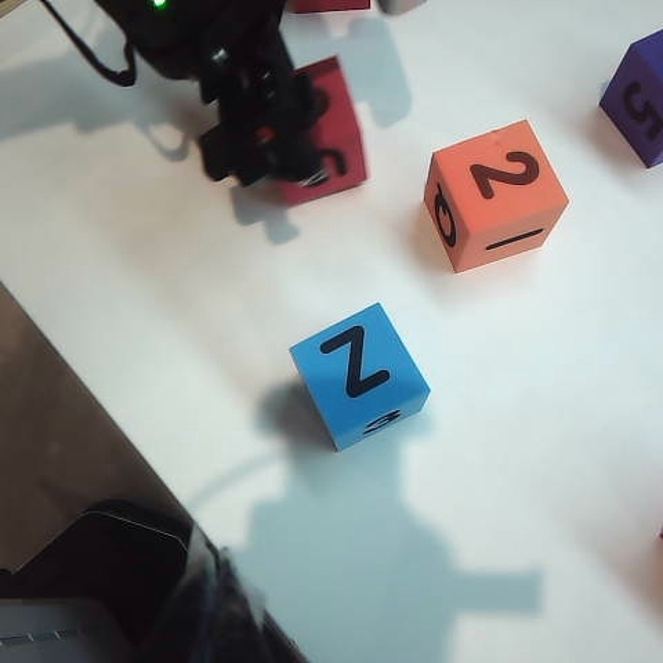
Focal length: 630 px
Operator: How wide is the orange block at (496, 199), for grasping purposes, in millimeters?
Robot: 65 millimeters.
